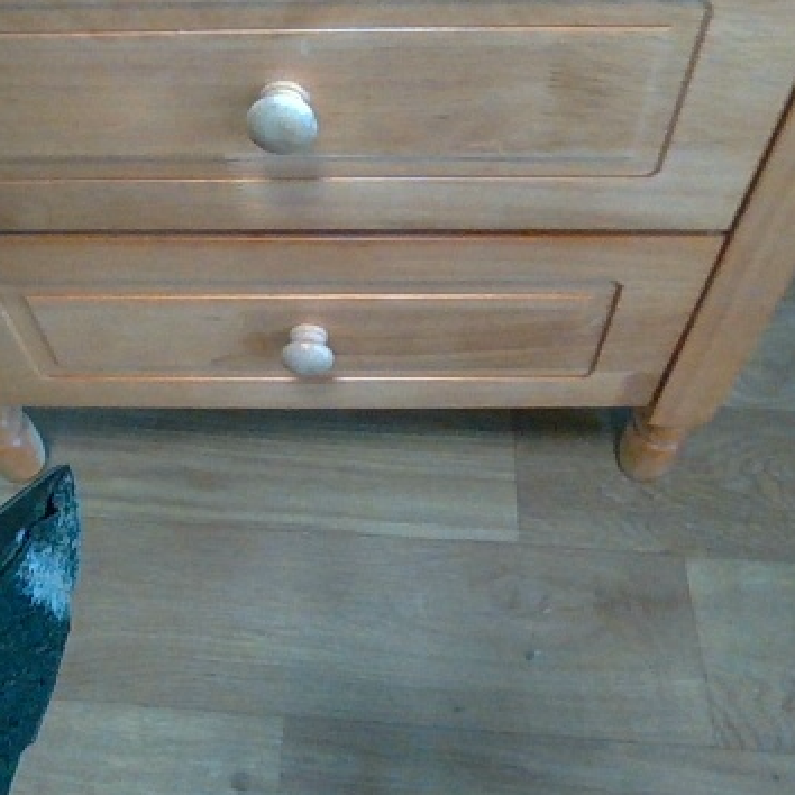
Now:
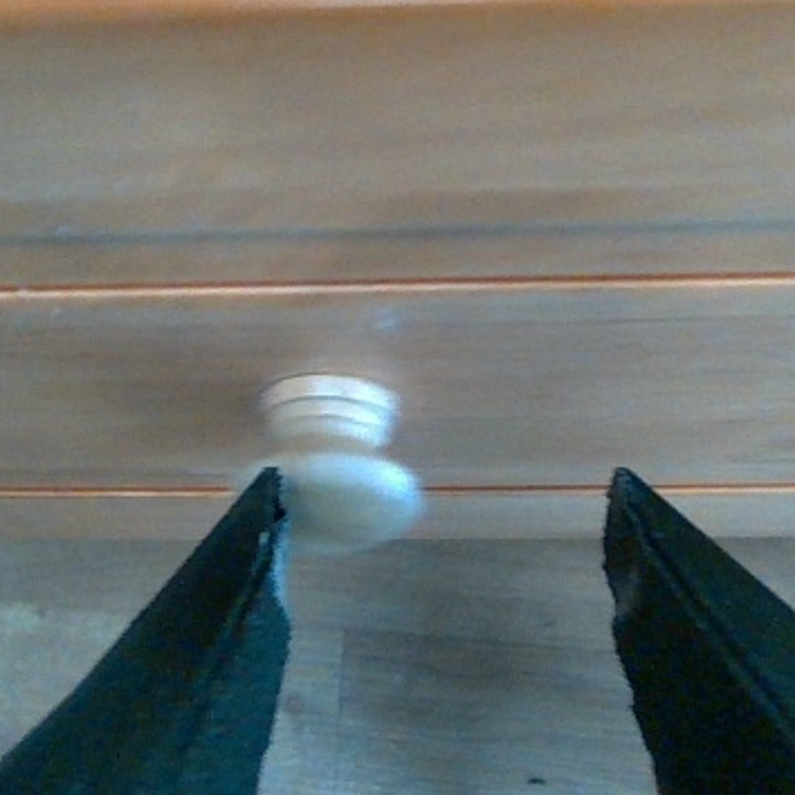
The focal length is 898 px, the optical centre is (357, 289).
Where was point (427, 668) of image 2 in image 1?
[355, 748]
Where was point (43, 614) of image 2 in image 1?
hidden
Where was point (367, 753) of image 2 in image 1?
out of view
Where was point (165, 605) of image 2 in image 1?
on the gripper
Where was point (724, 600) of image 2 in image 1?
on the gripper
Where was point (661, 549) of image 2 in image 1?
on the gripper
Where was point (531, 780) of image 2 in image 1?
out of view
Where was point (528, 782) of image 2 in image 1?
out of view
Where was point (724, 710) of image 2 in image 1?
on the gripper
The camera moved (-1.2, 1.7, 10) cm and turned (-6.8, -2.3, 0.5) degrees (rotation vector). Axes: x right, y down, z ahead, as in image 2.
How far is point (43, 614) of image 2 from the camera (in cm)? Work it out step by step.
Match in image 1: hidden, so can't triangulate
Depth ≈ 43.1 cm
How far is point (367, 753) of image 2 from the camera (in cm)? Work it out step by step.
Match in image 1: out of view, so can't triangulate
Depth ≈ 39.2 cm
